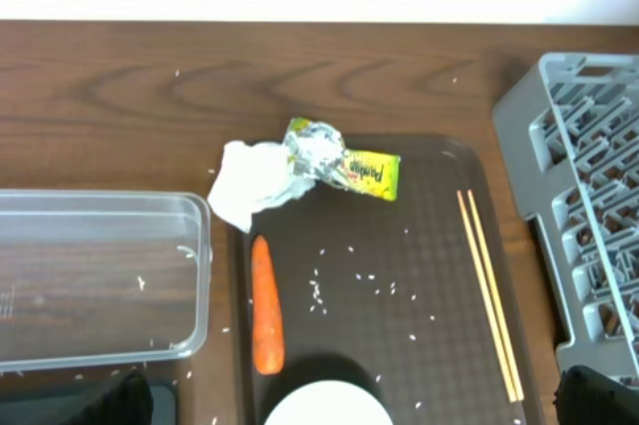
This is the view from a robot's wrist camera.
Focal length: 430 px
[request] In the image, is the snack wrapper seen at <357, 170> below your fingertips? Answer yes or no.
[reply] no
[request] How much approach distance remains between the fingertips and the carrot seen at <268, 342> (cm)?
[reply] 23.9
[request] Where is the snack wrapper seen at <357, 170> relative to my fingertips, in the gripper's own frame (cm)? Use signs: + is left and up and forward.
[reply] [-0.1, -7.5, +40.2]
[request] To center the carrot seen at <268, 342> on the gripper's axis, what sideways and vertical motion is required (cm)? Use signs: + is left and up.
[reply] [+8.0, -18.7]
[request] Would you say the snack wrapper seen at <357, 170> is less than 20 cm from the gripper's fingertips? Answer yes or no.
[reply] no
